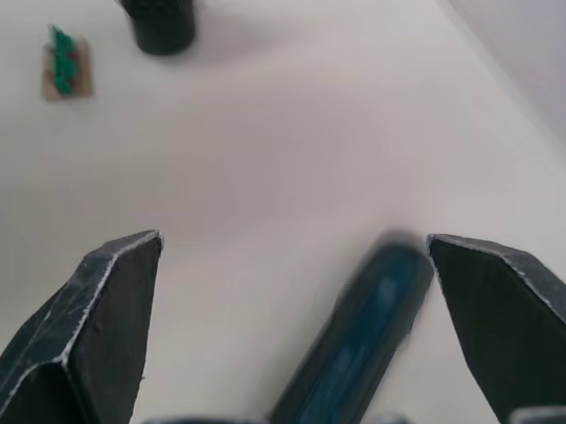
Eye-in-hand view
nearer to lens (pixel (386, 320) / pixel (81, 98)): pixel (386, 320)
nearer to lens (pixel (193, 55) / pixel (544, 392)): pixel (544, 392)
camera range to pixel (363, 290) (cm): 22.1
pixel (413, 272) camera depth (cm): 22.3
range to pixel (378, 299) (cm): 21.5
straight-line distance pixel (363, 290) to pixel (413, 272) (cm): 2.9
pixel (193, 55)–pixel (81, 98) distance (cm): 8.1
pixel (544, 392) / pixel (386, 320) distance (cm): 14.8
